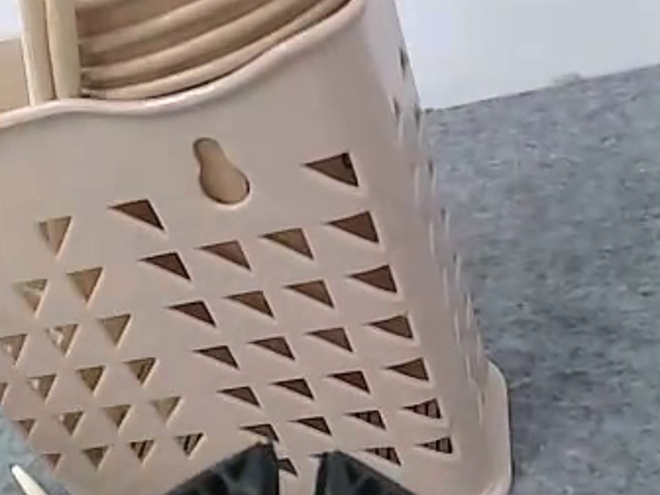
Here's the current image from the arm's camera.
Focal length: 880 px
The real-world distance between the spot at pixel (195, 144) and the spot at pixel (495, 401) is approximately 14 centimetres.
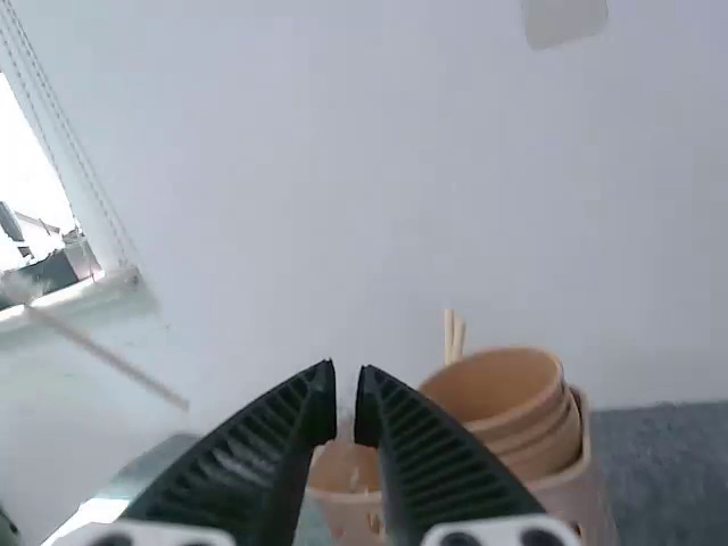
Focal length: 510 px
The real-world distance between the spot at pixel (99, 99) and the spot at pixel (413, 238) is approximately 42 centimetres.
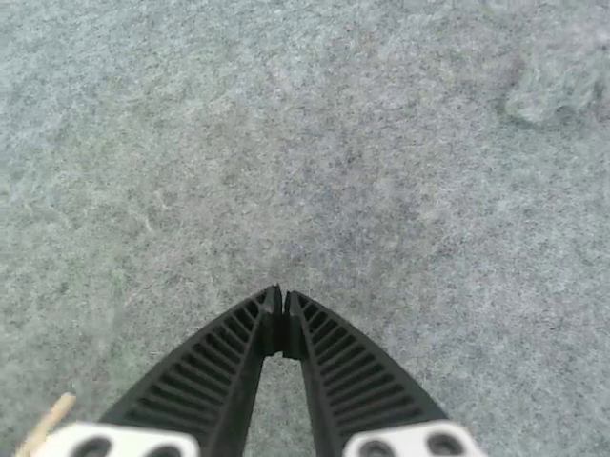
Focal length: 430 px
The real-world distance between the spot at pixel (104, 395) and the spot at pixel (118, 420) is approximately 10 centimetres.
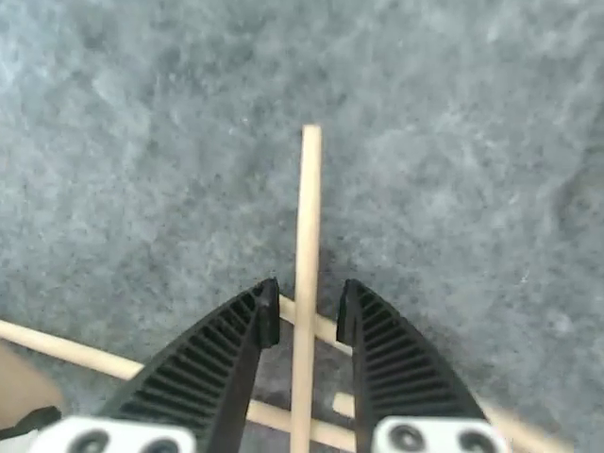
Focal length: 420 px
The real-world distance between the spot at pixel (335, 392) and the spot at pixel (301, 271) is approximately 4 centimetres.
